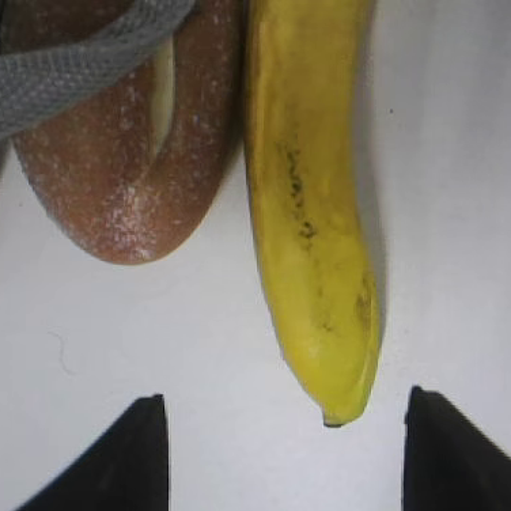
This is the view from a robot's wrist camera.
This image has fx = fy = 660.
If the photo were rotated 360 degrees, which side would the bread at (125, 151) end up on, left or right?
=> left
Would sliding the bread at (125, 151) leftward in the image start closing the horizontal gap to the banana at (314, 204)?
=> no
